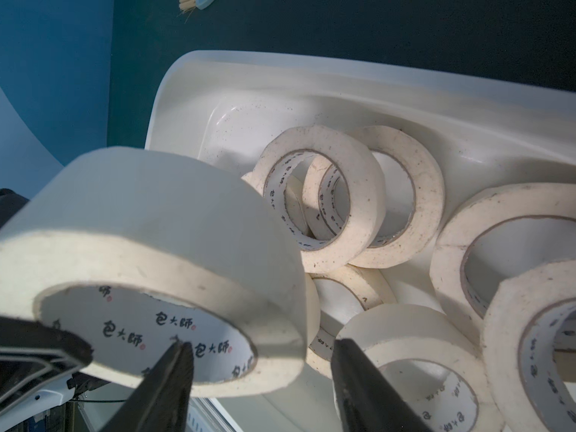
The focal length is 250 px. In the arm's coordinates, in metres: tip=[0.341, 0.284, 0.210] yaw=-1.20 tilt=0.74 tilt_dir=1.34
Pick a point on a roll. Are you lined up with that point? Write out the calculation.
Roll: at (115, 261)
Going straight down, the gripper lands at: (367, 269)
Error right in the picture ≈ -0.017 m
Error up in the picture ≈ 0.041 m
Picture right, in the arm's axes = (cos(yaw), sin(yaw)) = (cos(-1.20), sin(-1.20)) = (0.362, -0.932)
Picture up, in the arm's axes = (-sin(yaw), cos(yaw)) = (0.932, 0.362)
Move = error right × picture right + error up × picture up = -0.017 × (0.362, -0.932) + 0.041 × (0.932, 0.362) = (0.032, 0.031) m
Target = tip + move = (0.341, 0.284) + (0.032, 0.031) = (0.373, 0.315) m
Distance to move = √(0.032² + 0.031²) = 0.045 m
Lined up (within 0.02 m)? 0.045 ≥ 0.02, so no
